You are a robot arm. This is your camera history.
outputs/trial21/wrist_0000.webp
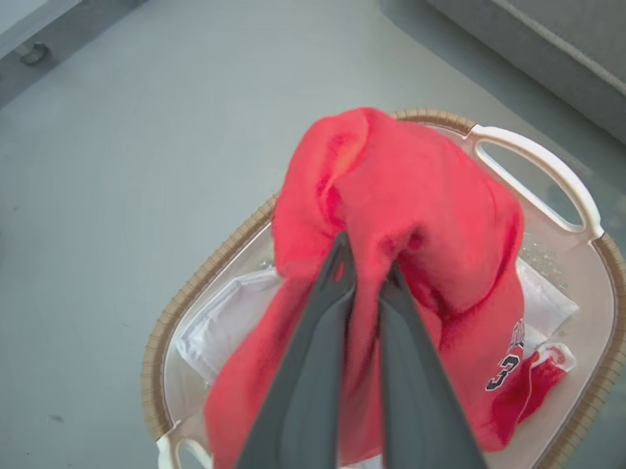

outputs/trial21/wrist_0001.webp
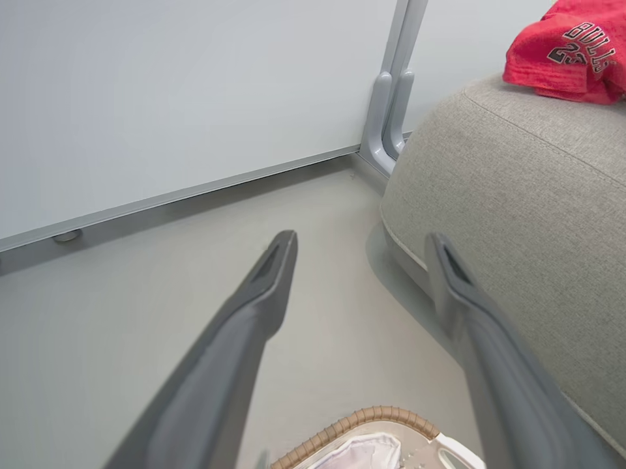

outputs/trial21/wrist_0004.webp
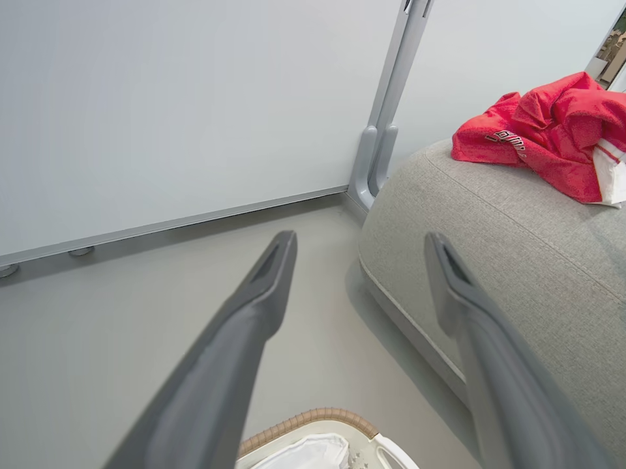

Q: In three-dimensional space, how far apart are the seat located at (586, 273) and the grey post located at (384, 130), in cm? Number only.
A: 53.4
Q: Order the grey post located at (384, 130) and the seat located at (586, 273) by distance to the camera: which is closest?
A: seat
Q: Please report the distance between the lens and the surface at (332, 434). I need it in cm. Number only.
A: 34.3
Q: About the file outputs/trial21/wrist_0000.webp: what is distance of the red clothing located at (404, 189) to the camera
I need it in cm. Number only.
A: 8.9
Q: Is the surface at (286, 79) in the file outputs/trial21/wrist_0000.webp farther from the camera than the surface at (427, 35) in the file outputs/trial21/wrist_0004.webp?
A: No.
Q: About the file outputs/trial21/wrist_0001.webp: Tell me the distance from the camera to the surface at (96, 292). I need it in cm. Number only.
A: 48.1
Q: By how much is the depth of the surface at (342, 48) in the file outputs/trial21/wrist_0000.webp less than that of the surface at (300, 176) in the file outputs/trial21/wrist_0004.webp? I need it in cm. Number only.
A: 27.3
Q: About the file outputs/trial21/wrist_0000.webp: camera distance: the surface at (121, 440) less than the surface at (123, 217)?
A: Yes.
